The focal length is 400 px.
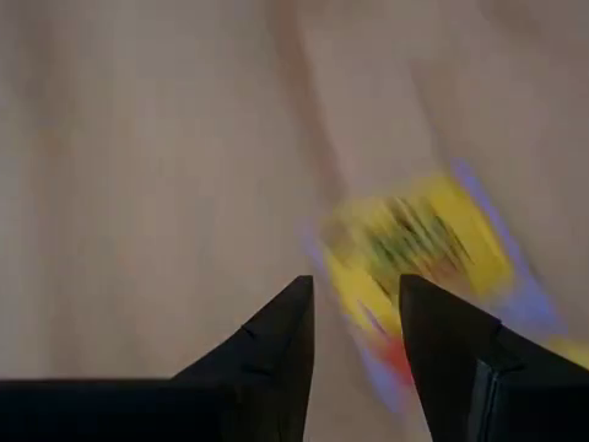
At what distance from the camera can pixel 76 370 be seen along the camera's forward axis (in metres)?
0.17

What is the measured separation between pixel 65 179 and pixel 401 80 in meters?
0.17

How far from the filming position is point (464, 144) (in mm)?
183

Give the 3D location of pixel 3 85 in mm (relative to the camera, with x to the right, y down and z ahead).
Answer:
(-150, -70, 212)

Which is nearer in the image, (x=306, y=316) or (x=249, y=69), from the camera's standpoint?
(x=306, y=316)

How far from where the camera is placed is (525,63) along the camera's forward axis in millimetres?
190

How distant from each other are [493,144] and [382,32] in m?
0.08

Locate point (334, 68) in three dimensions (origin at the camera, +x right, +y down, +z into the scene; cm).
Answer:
(2.0, -7.6, 19.8)

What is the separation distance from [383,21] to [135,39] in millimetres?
129

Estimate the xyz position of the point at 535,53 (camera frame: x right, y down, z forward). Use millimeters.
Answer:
(120, -84, 191)

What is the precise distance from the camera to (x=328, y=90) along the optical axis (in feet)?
0.64

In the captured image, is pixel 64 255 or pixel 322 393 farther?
pixel 64 255

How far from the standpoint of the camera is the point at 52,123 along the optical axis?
20.4 centimetres

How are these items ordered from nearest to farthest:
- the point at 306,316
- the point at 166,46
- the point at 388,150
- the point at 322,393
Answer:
the point at 306,316 < the point at 322,393 < the point at 388,150 < the point at 166,46

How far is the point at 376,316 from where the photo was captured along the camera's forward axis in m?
0.17

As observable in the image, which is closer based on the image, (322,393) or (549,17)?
(322,393)

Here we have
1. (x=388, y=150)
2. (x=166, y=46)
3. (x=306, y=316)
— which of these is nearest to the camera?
(x=306, y=316)

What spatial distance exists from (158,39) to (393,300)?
17.6cm

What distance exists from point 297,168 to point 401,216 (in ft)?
0.17

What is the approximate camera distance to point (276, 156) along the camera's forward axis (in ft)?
0.62

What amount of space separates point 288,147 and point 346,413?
11.9 cm

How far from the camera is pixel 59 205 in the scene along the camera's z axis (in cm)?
19.3

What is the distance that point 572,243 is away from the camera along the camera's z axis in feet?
0.55
